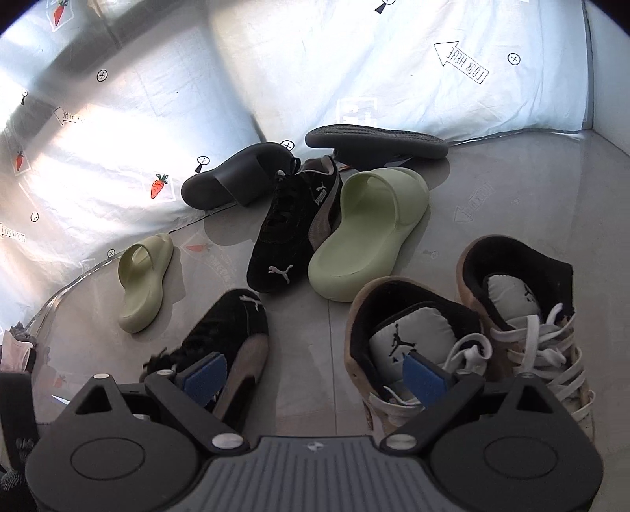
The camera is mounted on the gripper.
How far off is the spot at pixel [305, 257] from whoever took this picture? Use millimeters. 375 mm
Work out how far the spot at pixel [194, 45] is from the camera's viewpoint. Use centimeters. 37.5 cm
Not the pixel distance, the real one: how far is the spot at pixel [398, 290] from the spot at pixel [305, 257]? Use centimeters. 16.7 cm
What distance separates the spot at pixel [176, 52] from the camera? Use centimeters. 37.7 cm
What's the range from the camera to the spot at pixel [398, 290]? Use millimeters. 233 mm
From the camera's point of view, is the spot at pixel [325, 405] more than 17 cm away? Yes
